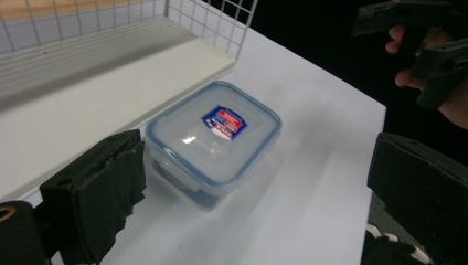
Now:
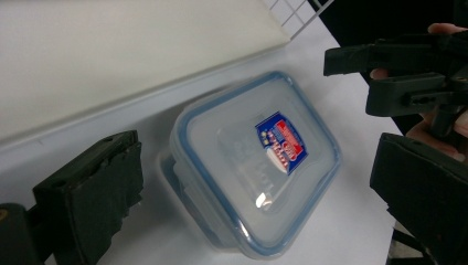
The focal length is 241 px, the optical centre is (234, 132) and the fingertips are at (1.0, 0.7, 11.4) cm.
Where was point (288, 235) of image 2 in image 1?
[239, 174]
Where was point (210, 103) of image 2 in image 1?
[166, 113]
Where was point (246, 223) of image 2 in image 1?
[203, 172]
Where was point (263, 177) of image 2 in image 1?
[211, 145]
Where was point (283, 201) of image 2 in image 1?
[230, 156]
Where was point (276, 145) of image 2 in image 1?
[219, 125]
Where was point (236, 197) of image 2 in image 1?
[193, 159]
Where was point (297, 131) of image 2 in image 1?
[236, 113]
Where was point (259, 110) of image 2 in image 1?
[203, 108]
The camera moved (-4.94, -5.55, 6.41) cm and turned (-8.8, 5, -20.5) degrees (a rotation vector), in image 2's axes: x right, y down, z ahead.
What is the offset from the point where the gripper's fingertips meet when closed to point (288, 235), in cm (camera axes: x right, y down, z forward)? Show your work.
Same point in image 1: (239, 174)
Lens distortion: small
Without the rotation = (239, 174) rotated by (8.8, -5, 20.5) degrees = (210, 133)
Disparity in y = 133 − 235 = -102 px
Pixels from centre = 133 − 132 = 1 px
Depth = (focal length × move down − pixels from centre × move ahead) / disparity = (241 × (-5.55) − 1 × 6.41) / (-102) = (-1337.55 − 6.41) / (-102) = -1343.96 / (-102) = 13.2 cm
Right of the camera = (x − centre x) × depth / focal length = (288 − 234) × 13.2 / 241 = 3.0 cm
Down from the camera = (y − centre y) × depth / focal length = (235 − 132) × 13.2 / 241 = 5.6 cm
From the fingertips = (right, down, depth) − fingertips = (3.0, 5.6, 13.2) − (1.0, 0.7, 11.4) = (2.0, 4.9, 1.8) cm
Between the fingers? no
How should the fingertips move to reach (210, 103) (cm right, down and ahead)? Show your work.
Same point in image 1: (166, 113)
Lens distortion: small
Without the rotation = (166, 113) rotated by (8.8, -5, 20.5) degrees = (159, 47)
Disparity in y = 47 − 103 = -56 px
Pixels from centre = 47 − 132 = -85 px
Depth = (focal length × move down − pixels from centre × move ahead) / disparity = (241 × (-5.55) − (-85) × 6.41) / (-56) = (-1337.55 − (-544.85)) / (-56) = -792.7 / (-56) = 14.2 cm
Right of the camera = (x − centre x) × depth / focal length = (210 − 234) × 14.2 / 241 = -1.4 cm
Down from the camera = (y − centre y) × depth / focal length = (103 − 132) × 14.2 / 241 = -1.7 cm
From the fingertips = (right, down, depth) − fingertips = (-1.4, -1.7, 14.2) − (1.0, 0.7, 11.4) = (-2.4, -2.4, 2.8) cm
Between the fingers? no
